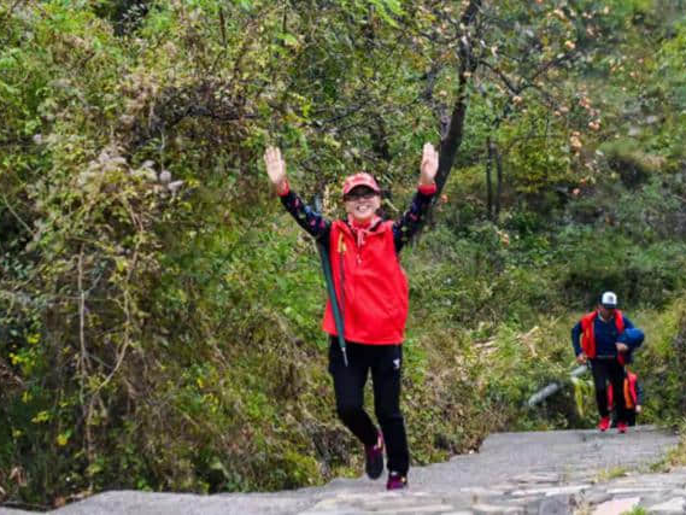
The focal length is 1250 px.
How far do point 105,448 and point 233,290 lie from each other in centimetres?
155

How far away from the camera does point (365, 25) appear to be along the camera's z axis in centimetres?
1137

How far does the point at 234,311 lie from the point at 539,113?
9350 millimetres

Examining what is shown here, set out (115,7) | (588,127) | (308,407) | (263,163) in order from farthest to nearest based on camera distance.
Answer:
(588,127), (115,7), (308,407), (263,163)

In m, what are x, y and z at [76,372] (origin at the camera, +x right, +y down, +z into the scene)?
(-1.58, 0.68, 7.43)

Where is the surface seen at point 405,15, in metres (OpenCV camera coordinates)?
(0.56, -2.15, 11.07)

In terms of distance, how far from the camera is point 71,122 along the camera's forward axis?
7840mm

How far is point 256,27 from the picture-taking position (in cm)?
857

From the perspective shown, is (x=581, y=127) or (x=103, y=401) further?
(x=581, y=127)

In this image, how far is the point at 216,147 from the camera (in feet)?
27.0

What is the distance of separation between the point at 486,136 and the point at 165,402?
15.0m

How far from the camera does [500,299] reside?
23536 millimetres

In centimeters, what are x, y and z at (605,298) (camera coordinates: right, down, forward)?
(308, 48, 1459)

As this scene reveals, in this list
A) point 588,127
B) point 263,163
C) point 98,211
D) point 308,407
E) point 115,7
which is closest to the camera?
point 98,211

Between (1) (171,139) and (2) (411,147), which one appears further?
(2) (411,147)

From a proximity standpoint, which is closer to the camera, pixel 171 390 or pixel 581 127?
pixel 171 390

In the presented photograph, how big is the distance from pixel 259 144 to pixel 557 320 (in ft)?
50.7

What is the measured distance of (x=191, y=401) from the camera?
828 centimetres

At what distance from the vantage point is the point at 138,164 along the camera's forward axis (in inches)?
308

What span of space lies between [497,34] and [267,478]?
32.3ft

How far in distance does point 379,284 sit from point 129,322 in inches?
57.1

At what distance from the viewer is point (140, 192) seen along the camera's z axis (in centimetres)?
733

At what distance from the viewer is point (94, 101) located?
8179 millimetres
